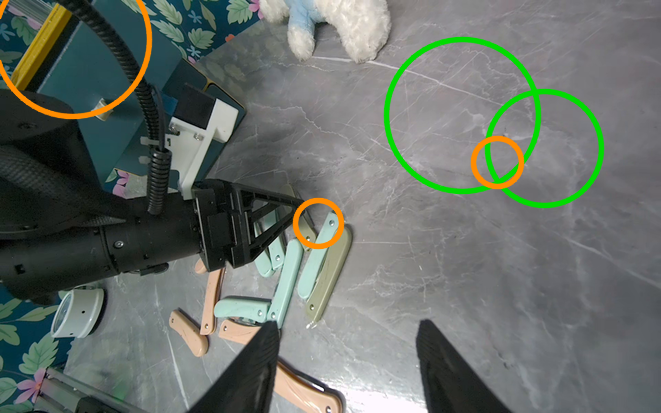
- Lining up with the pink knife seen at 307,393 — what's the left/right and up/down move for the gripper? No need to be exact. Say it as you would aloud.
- Three centimetres to the left; seventeen centimetres down
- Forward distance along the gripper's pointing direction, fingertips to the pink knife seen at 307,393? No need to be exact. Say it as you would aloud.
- Six centimetres
